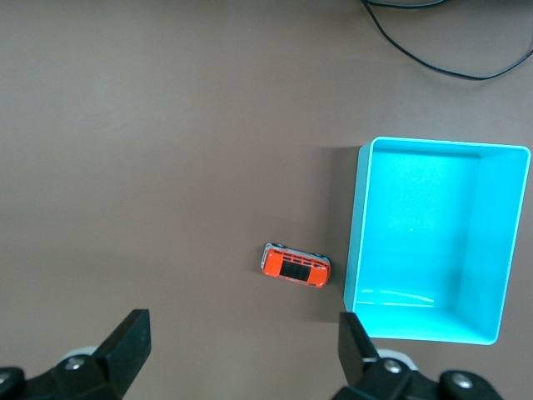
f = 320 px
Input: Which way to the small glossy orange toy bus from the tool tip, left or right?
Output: right
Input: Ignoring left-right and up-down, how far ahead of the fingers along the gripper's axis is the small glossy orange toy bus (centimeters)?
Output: 38.3
